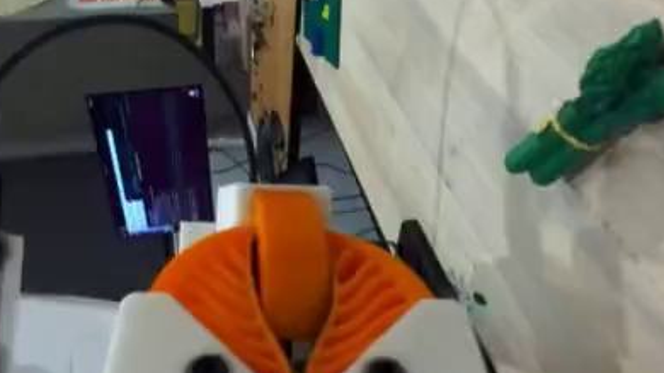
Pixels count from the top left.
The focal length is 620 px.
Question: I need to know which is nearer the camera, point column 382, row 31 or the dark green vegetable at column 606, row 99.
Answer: the dark green vegetable at column 606, row 99

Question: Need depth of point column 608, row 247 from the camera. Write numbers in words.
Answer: one foot

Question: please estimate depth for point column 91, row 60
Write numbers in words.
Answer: eleven feet

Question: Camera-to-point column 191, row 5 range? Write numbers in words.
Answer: nine feet

